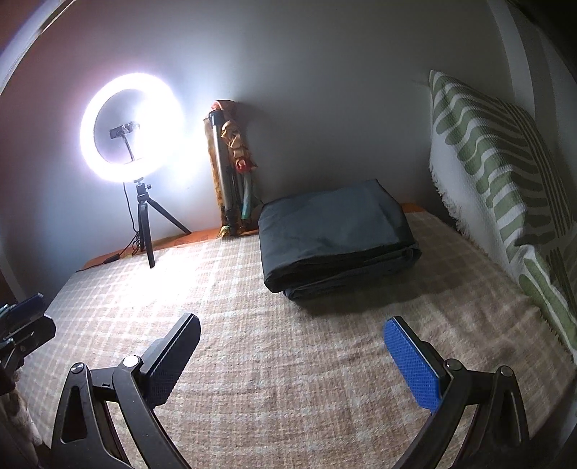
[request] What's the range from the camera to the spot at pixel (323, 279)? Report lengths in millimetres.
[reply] 299 millimetres from the camera.
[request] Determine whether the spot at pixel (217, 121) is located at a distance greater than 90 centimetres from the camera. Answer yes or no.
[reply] no
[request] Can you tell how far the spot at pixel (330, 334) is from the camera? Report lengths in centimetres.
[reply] 25.4 centimetres.
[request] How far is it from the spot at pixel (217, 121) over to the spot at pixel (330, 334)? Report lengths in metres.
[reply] Around 0.442 metres.
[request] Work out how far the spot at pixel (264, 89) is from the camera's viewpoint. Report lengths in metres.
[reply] 0.418 metres from the camera.
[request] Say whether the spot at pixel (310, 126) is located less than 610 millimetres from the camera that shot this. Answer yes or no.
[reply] yes
